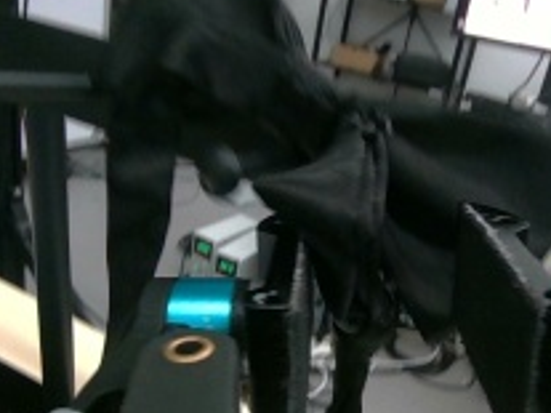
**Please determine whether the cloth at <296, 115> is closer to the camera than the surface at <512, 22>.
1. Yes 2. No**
1

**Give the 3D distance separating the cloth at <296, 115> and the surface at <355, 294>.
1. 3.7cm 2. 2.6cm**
1

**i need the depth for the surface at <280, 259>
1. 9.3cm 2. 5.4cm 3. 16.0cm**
1

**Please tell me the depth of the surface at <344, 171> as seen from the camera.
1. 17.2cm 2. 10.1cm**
2

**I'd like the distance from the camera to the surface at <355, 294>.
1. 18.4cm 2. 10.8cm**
2

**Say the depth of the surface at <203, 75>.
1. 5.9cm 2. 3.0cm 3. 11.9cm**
3

